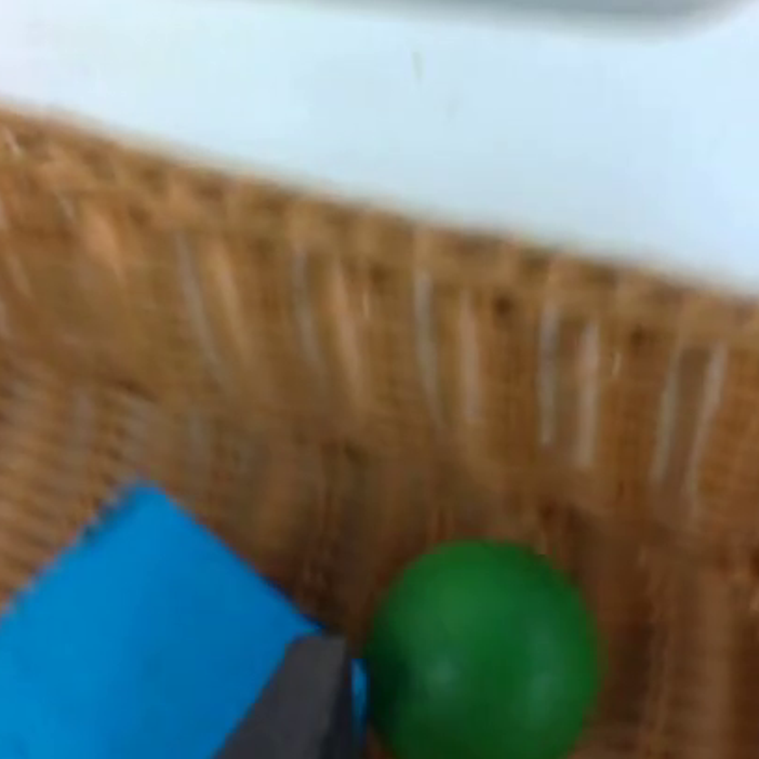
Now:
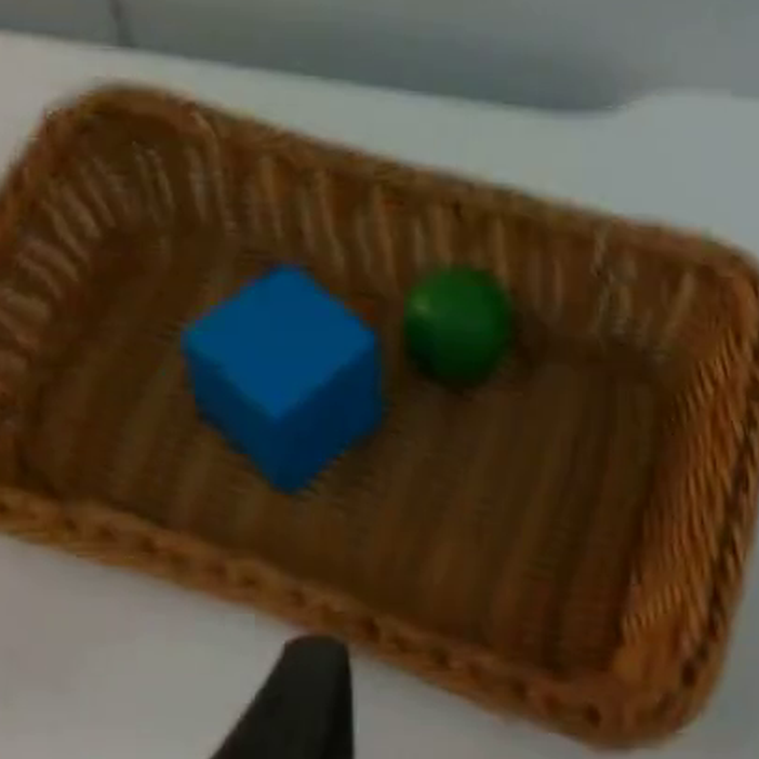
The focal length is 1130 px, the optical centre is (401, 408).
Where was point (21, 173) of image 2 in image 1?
out of view
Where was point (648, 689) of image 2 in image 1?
out of view
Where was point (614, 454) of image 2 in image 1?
out of view
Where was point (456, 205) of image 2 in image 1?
[502, 298]
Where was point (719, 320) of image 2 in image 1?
out of view
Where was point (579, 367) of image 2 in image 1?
[737, 571]
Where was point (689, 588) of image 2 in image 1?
out of view
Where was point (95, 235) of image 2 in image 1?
out of view
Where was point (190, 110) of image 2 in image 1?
out of view
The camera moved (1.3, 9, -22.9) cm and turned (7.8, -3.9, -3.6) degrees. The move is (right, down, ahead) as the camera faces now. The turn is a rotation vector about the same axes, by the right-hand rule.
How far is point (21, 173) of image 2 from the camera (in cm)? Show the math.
In image 1: out of view, so can't triangulate
Depth by eye ≈ 45.0 cm
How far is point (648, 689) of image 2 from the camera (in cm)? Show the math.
In image 1: out of view, so can't triangulate
Depth by eye ≈ 33.4 cm
